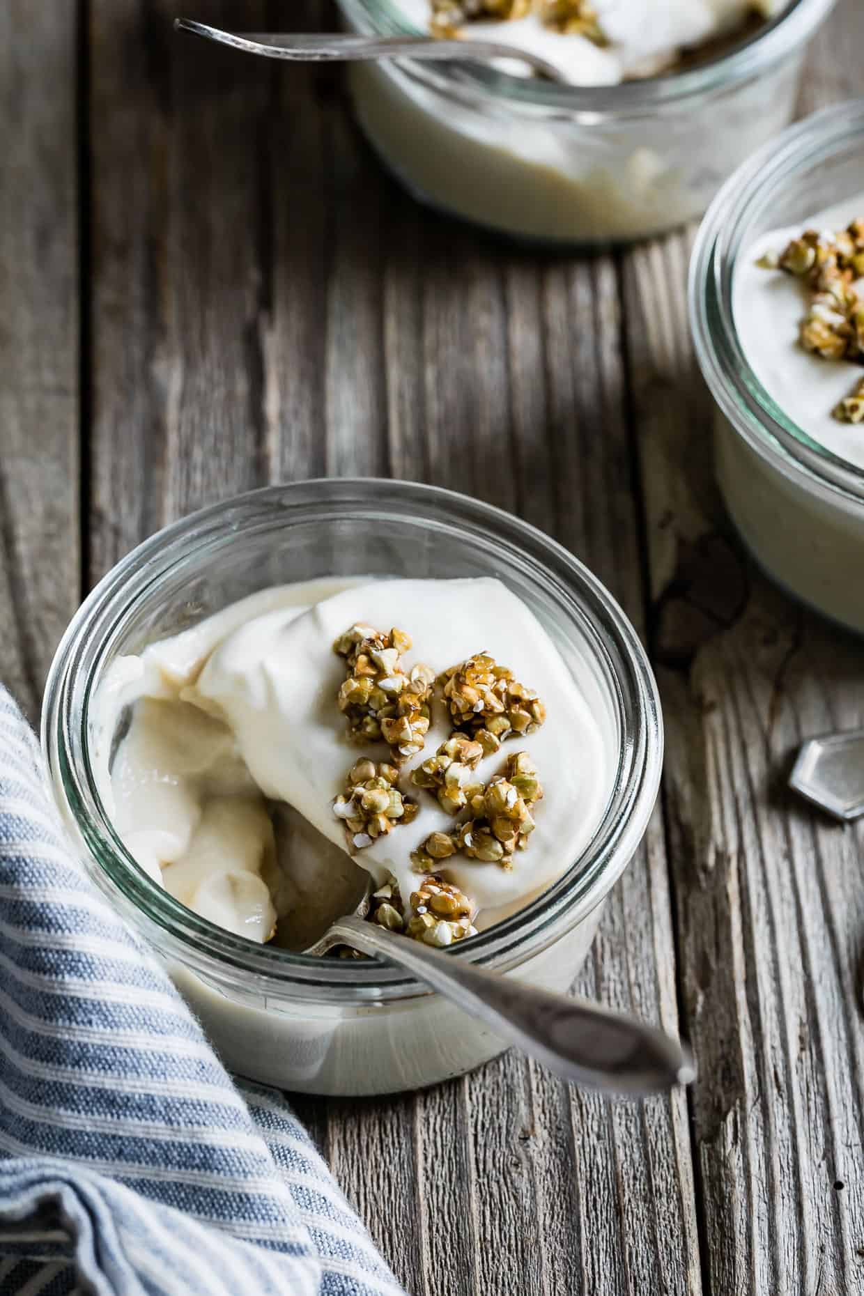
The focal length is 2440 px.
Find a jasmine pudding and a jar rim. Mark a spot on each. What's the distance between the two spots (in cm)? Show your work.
Jasmine pudding: pixel (354, 761), depth ≈ 43.4 cm
Jar rim: pixel (295, 509), depth ≈ 46.8 cm
Gap across the image ≈ 4.8 cm
Depth gap = 46.8 - 43.4 = 3.4 cm
Total distance = √(gap across the image² + depth gap²) = √(4.8² + 3.4²) = 5.9 cm
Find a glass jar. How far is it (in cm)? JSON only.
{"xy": [349, 994], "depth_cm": 41.1}
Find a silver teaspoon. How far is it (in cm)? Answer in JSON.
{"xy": [364, 46], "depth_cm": 50.2}
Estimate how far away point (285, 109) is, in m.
0.574
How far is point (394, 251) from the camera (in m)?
0.555
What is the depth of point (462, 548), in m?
0.469
